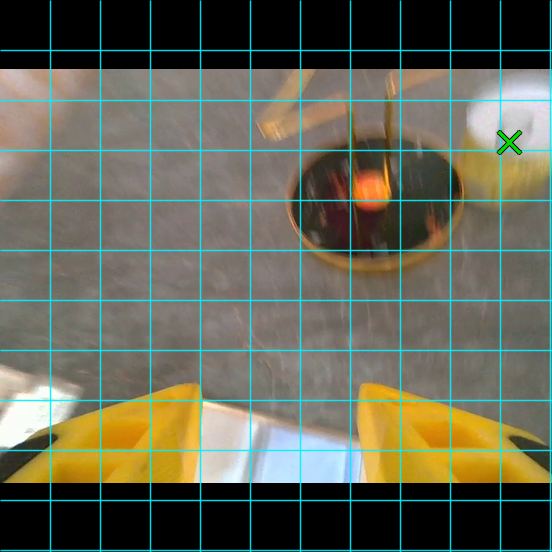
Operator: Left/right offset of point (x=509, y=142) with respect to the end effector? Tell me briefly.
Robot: Should be 17.0 centimeters right.
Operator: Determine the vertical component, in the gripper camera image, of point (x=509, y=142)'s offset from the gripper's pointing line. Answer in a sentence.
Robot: Move 5.1 centimeters up.
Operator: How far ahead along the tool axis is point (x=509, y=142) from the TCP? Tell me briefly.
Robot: Around 19.7 centimeters forward.
